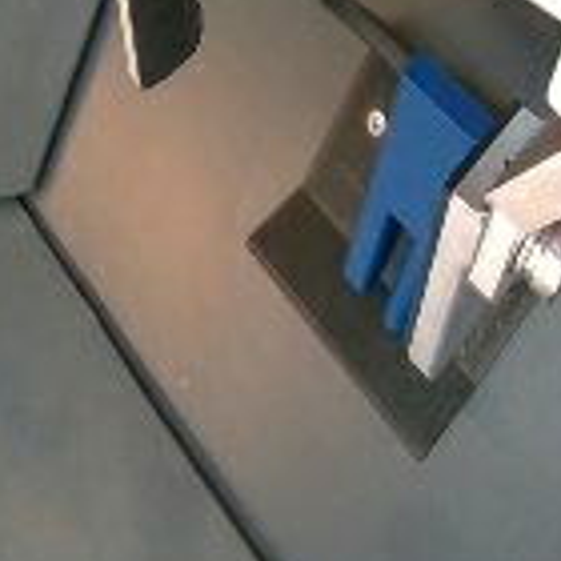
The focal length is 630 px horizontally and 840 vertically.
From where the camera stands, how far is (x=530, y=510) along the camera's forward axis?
0.30 m

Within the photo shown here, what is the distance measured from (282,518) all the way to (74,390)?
0.15m

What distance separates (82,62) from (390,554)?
0.31 m

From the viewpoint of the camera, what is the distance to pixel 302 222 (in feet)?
1.09

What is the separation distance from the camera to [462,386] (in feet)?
0.99

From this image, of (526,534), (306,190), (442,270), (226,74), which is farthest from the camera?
(226,74)

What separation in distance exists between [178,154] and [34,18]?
11.8 cm

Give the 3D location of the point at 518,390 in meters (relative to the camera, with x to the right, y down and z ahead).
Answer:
(0.113, 0.039, 0.300)

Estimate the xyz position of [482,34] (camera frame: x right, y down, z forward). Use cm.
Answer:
(9.4, -8.6, 29.7)

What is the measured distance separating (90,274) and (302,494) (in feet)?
0.62

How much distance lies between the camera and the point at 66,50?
0.41 m

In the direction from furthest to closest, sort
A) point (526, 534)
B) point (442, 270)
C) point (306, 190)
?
point (306, 190)
point (526, 534)
point (442, 270)

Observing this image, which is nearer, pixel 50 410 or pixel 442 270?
pixel 442 270

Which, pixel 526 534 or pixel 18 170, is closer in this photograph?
pixel 526 534

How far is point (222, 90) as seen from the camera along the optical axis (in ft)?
1.21

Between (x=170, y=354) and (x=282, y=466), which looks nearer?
(x=282, y=466)

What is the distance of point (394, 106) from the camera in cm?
24.9

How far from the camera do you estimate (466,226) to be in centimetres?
11.1

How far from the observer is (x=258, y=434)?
373 mm

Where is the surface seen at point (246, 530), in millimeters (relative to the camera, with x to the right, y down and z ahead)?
(-21, 116, 383)

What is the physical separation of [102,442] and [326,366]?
0.495ft

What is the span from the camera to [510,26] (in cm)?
29.1

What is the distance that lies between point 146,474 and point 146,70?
10.40 inches
